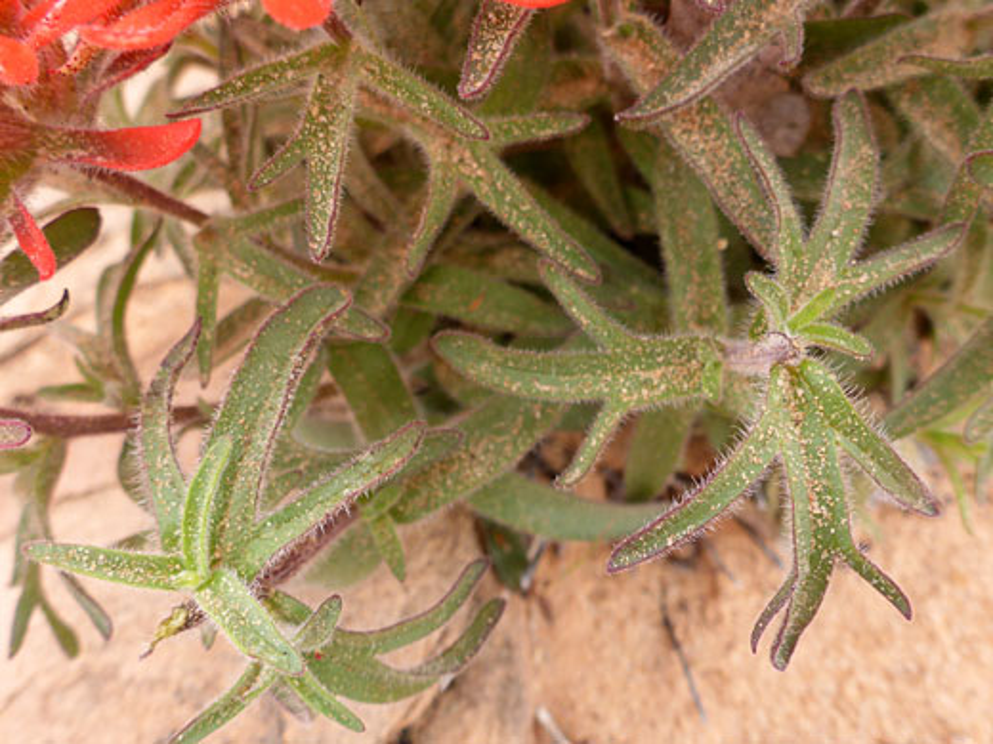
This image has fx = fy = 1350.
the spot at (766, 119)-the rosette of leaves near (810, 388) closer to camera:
the rosette of leaves near (810, 388)
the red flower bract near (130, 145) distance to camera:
14 centimeters
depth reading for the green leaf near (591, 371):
16 centimeters
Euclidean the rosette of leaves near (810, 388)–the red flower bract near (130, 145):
8 centimeters
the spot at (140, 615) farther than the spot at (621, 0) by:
5 centimeters
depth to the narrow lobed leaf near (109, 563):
14 centimeters
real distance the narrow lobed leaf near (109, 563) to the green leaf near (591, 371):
6 centimeters
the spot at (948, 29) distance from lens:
17 centimeters
